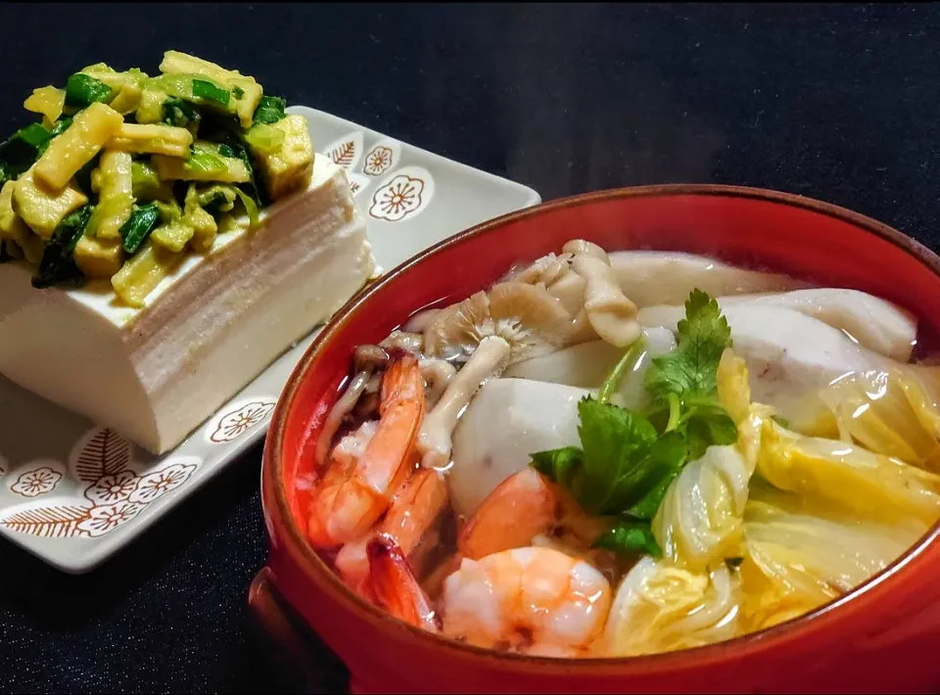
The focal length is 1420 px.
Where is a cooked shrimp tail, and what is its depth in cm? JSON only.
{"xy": [370, 462], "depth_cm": 27.2}
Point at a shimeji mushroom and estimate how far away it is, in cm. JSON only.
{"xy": [500, 320], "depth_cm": 30.3}
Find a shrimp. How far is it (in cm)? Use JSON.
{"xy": [501, 599], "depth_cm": 23.8}
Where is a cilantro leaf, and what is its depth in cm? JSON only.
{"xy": [652, 439], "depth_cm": 25.3}
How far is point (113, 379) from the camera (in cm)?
36.2
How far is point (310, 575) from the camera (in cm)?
23.8
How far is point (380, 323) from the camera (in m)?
0.301
